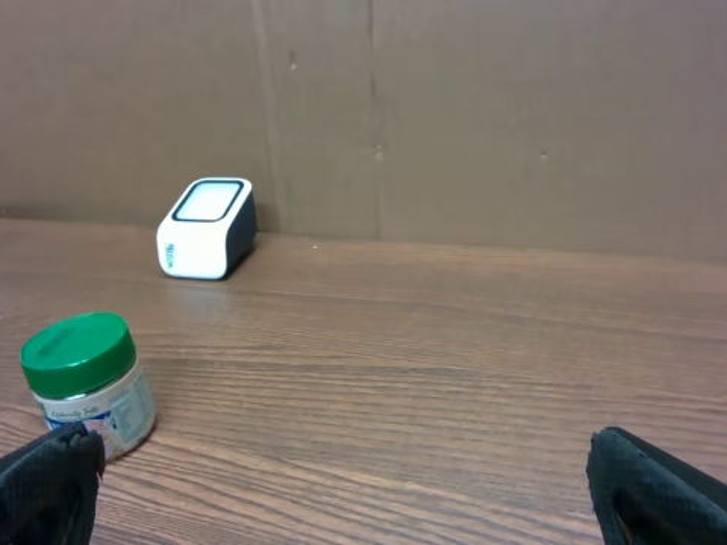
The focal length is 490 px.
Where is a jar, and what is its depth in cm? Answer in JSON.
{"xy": [81, 365], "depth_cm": 29.8}
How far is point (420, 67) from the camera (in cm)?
55.0
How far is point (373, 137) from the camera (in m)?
0.601
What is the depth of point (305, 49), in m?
0.580
